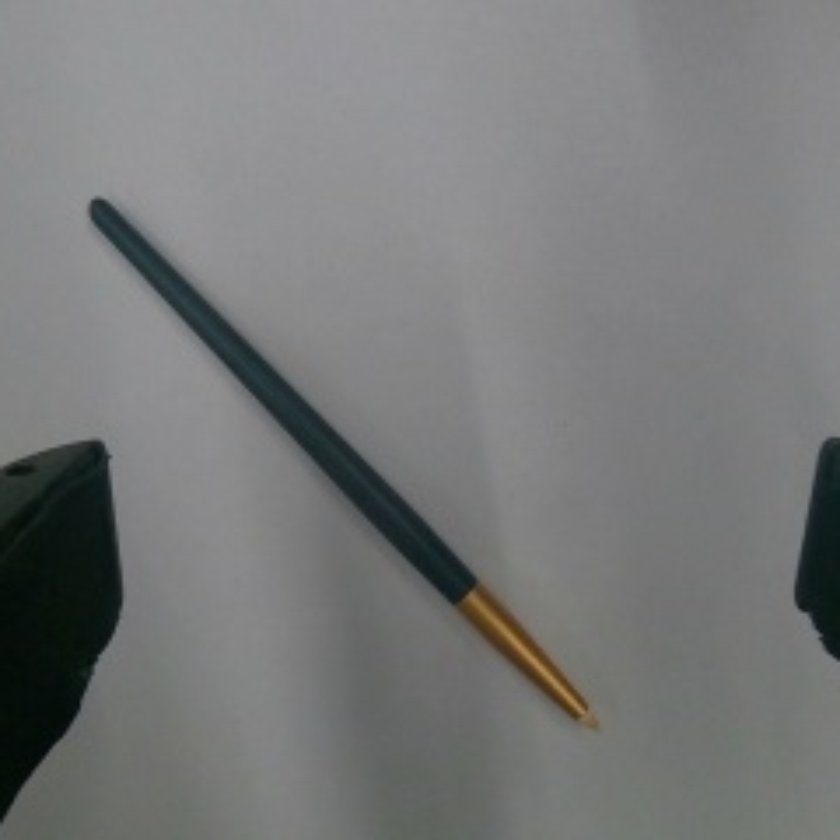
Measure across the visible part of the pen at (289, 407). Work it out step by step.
Physical span ≈ 15.2 cm
Edges: (92, 201), (593, 725)
Span in pixels = √((593 − 92)² + (725 − 201)²) = 725 px
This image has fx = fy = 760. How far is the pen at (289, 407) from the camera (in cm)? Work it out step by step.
Distance from the camera = focal length × physical span ÷ span in pixels = 760 × 15.2 ÷ 725 = 15.9 cm
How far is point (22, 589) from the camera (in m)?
0.071
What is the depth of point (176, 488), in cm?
16.0
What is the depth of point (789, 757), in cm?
16.6
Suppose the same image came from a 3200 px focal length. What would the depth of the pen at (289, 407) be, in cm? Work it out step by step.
Distance from the camera = focal length × physical span ÷ span in pixels = 3200 × 15.2 ÷ 725 = 67.1 cm
